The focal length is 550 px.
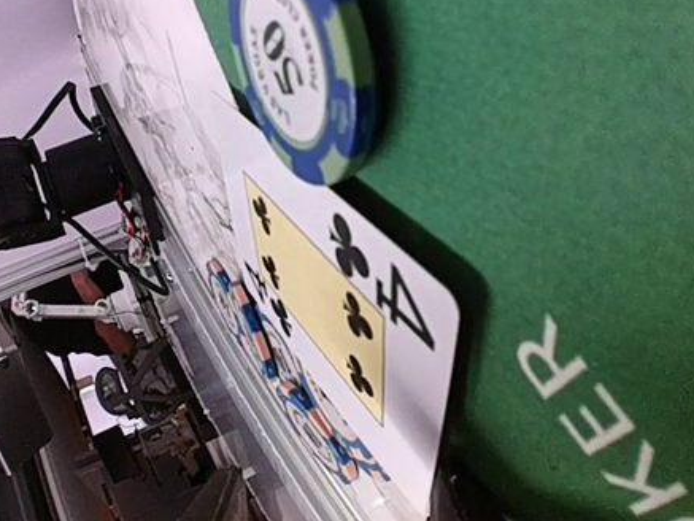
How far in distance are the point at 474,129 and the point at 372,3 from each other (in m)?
0.021

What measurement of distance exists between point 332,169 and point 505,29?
33 mm

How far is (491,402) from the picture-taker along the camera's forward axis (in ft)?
0.243

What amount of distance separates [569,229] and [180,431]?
3188 millimetres

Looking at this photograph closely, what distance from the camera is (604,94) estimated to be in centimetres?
4.0

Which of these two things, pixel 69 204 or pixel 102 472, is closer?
pixel 69 204

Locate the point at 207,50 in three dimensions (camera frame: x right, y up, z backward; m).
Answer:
(-0.036, 0.054, -0.132)

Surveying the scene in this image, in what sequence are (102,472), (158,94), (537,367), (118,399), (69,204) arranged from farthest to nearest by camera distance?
(102,472), (118,399), (69,204), (158,94), (537,367)

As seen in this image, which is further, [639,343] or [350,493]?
[350,493]

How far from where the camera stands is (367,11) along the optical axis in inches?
2.50

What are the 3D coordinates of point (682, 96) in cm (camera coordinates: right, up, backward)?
(2.5, 1.2, -3.4)

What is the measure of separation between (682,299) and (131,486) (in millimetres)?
3612

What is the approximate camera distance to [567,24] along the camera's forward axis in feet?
0.131

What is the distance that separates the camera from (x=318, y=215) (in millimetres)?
97

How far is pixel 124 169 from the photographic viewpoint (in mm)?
386

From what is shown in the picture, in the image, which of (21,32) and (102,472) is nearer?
(21,32)

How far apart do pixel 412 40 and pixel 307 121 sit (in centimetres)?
2.2

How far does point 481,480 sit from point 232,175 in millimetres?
98

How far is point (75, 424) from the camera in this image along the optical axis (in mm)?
3469

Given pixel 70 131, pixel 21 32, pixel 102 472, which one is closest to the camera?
pixel 21 32

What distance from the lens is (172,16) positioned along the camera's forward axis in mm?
153

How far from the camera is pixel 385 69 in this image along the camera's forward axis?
0.065 m

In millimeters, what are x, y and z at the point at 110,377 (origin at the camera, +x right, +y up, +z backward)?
(-1203, -614, -2590)
